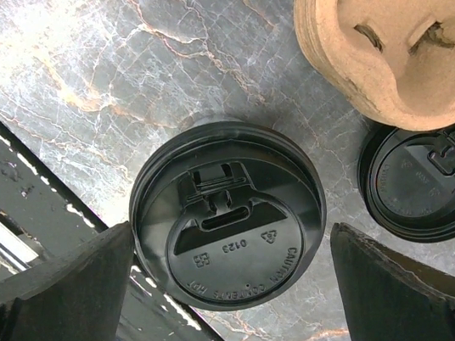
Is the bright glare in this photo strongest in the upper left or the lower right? The glare is strongest in the upper left, where the surface looks washed out.
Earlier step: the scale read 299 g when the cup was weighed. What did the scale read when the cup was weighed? 299 g
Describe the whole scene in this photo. Two round black lids with raised lettering and tabs are seen from above on a grey, marbled surface with pale and brownish veins. Part of a tan, molded carrier is at the upper right, and dark gripper fingers reach in from the lower edge. A dark strip with worn, pale edges runs diagonally across the lower left.
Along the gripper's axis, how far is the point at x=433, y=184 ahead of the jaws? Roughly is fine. The point at x=433, y=184 is 8 centimetres ahead.
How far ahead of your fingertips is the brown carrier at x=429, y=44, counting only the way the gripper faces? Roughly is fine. Still 11 centimetres.
